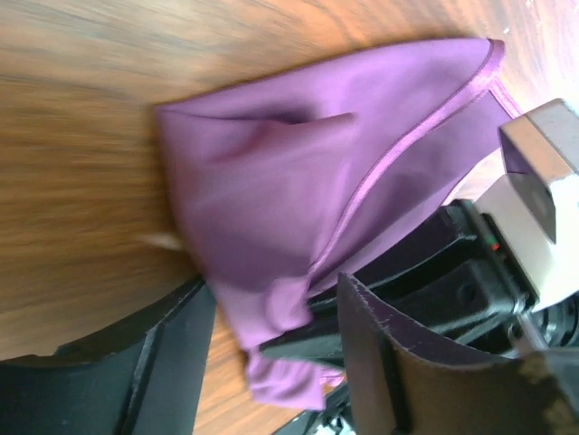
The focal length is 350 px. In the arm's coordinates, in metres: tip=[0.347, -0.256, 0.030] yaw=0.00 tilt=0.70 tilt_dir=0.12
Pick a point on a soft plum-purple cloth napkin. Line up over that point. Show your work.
Soft plum-purple cloth napkin: at (302, 169)
Where the gripper would land: (270, 273)
Error right in the picture ≈ 0.019 m
Error up in the picture ≈ 0.043 m
Picture right, in the arm's axes = (cos(yaw), sin(yaw)) = (cos(0.00), sin(0.00)) = (1.000, 0.000)
Picture up, in the arm's axes = (-sin(yaw), cos(yaw)) = (0.000, 1.000)
Move = error right · picture right + error up · picture up = 0.019 · (1.000, 0.000) + 0.043 · (0.000, 1.000) = (0.019, 0.043) m
New position = tip + move = (0.347, -0.256) + (0.019, 0.043) = (0.366, -0.213) m
Length of the move = √(0.019² + 0.043²) = 0.047 m
Already lined up (within 0.02 m)? 0.047 ≥ 0.02, so no
